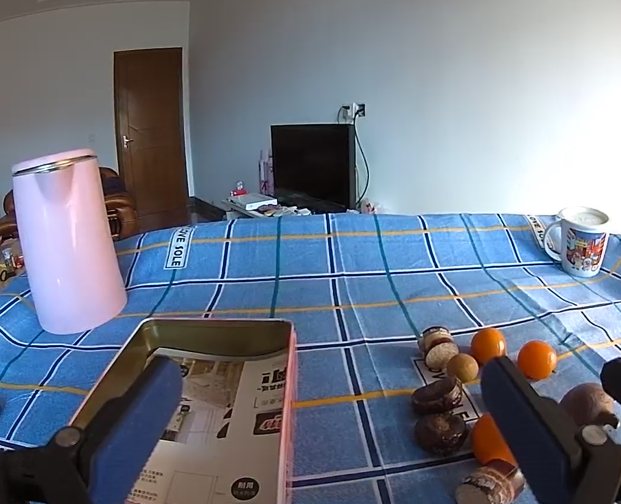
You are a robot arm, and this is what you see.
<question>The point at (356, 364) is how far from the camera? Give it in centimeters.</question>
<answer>32.1 centimeters</answer>
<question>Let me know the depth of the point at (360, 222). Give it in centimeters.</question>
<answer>56.7 centimeters</answer>
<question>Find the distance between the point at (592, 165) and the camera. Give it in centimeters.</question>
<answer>93.2 centimeters</answer>
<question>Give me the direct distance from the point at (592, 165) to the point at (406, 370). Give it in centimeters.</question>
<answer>115.0 centimeters</answer>
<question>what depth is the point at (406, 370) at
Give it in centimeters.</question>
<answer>30.8 centimeters</answer>
